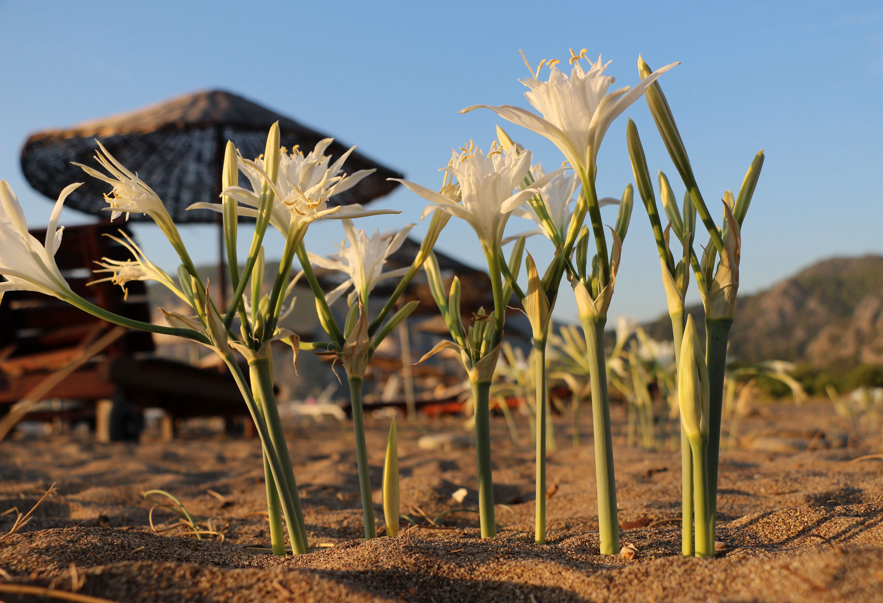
**Pick the larger object: the flower bud near 693,384 or the green stem near 684,454.**
The green stem, at its longest.

**Looking at this photo, what's the depth of the white petal near 536,127? [centimeters]**
Roughly 41.9cm.

**I'm curious how long the green flower stalk near 603,269 is. [centimeters]**
29.1cm.

